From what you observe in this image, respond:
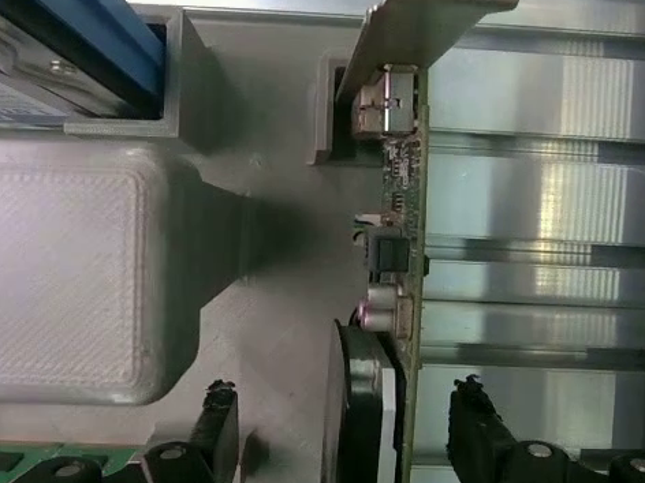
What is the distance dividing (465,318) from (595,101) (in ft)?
0.31

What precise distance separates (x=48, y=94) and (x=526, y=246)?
16.6 centimetres

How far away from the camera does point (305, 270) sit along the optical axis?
19.6cm

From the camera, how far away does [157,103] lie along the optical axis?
0.15m

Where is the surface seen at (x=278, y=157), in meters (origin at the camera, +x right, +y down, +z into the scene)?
(-0.016, -0.030, 0.194)

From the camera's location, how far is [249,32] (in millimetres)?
194

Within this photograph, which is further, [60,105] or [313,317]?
[313,317]

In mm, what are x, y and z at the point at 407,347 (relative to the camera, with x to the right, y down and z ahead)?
(19, 24, 123)

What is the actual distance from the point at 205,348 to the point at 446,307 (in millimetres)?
91

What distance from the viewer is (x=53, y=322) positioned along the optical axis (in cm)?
5.5

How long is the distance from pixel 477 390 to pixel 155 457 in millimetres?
84

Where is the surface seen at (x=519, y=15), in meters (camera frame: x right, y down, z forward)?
(0.074, -0.085, 0.200)

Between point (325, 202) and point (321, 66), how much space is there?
5.4cm

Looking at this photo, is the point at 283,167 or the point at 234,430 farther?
the point at 283,167

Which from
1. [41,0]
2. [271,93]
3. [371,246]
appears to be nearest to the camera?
[41,0]

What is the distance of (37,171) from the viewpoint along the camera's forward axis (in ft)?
0.18

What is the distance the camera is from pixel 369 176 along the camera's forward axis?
195 mm

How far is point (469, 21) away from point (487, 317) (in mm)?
141

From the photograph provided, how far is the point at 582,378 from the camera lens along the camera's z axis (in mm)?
205

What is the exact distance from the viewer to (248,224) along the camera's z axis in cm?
19.4

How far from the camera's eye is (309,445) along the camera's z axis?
0.20 m

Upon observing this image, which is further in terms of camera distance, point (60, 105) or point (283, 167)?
point (283, 167)

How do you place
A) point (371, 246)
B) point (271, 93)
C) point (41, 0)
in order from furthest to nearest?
1. point (271, 93)
2. point (371, 246)
3. point (41, 0)
